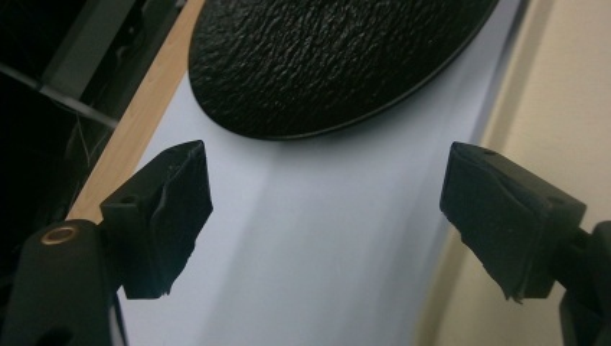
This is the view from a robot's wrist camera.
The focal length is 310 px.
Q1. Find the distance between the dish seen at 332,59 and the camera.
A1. About 20.1 cm

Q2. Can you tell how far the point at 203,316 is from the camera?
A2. About 18.0 cm

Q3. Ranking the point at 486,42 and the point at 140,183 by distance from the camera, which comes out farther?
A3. The point at 486,42

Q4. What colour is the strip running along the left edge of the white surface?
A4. Light wood brown

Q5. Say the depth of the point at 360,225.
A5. About 15.8 cm

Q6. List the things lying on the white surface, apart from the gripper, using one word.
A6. Plate

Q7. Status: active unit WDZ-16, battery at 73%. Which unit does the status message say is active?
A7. The active unit is WDZ-16.

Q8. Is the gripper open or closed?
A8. The gripper is open.

